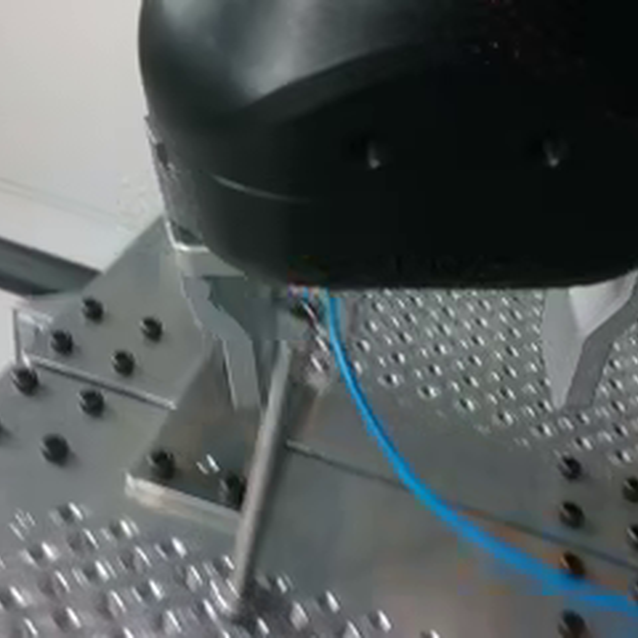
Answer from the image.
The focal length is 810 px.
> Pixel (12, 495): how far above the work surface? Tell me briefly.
It's 0.0 cm up.
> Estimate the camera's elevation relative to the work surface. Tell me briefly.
It's 25.1 cm up.
